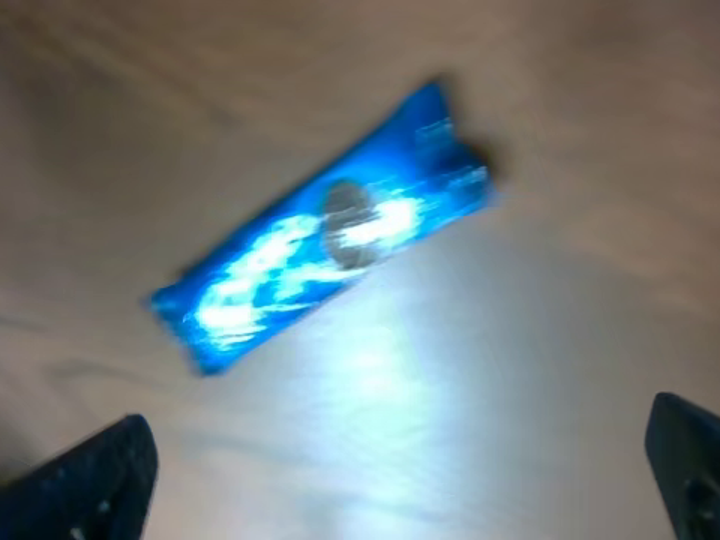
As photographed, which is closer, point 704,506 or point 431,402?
point 704,506

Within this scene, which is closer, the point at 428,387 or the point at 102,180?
the point at 428,387

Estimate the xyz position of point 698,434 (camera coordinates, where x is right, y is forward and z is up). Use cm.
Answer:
(5.3, 7.3, -2.6)

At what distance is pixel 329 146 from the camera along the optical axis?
0.25 m

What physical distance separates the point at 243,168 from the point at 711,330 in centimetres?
25.1

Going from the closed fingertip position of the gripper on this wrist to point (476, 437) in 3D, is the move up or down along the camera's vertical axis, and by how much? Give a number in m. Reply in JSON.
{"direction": "down", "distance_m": 0.061}

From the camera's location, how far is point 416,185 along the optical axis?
0.735 ft

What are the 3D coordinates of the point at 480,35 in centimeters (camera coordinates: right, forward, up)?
(5.5, 21.6, 10.6)

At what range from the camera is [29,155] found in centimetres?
31.8

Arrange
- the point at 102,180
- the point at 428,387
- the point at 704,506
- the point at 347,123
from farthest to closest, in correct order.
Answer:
the point at 102,180, the point at 428,387, the point at 347,123, the point at 704,506

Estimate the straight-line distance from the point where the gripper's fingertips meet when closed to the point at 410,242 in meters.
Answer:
0.15

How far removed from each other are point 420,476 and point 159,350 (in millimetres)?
189

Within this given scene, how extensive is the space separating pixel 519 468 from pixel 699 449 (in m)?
0.22

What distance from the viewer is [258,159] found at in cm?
26.8

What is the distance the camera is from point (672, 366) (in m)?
0.23

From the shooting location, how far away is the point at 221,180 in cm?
27.9

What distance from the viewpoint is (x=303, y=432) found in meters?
0.31

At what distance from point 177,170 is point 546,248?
20.9cm

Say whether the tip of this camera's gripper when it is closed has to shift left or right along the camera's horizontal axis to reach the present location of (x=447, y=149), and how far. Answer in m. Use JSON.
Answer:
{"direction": "right", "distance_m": 0.036}

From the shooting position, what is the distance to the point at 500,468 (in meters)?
0.28

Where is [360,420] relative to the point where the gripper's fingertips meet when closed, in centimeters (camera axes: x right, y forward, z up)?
(-0.4, 20.2, -5.7)

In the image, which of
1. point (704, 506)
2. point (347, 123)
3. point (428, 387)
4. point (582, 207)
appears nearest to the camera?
point (704, 506)

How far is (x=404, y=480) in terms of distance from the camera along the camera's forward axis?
0.30 meters

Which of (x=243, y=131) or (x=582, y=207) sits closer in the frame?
(x=582, y=207)

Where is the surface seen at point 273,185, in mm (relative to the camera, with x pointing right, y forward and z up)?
(-47, 270, 47)

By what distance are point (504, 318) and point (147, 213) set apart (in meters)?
0.22
